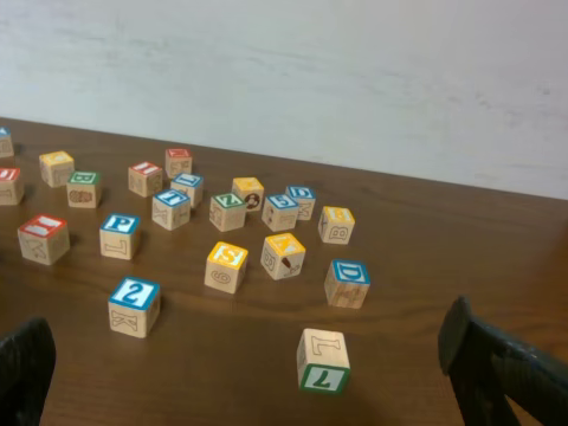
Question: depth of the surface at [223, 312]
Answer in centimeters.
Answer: 32.2 cm

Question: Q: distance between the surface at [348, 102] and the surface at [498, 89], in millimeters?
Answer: 217 mm

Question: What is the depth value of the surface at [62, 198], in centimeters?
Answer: 41.2 cm

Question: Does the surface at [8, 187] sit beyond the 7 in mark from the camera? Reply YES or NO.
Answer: YES

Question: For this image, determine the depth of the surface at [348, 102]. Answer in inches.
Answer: 23.2 in

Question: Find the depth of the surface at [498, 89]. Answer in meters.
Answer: 0.593 m

